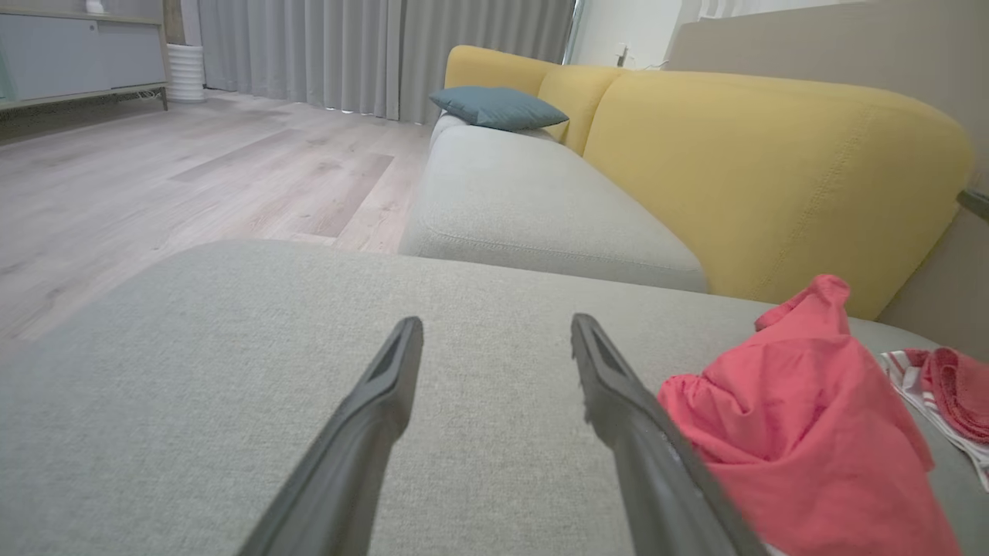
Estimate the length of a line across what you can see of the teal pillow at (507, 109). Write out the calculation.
Real size ≈ 63.7 cm
Edges: (431, 95), (566, 120)
Apparent size = √((566 − 431)² + (120 − 95)²) = 137 px
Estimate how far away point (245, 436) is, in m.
0.206
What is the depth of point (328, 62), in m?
3.152
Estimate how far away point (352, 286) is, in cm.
35.7
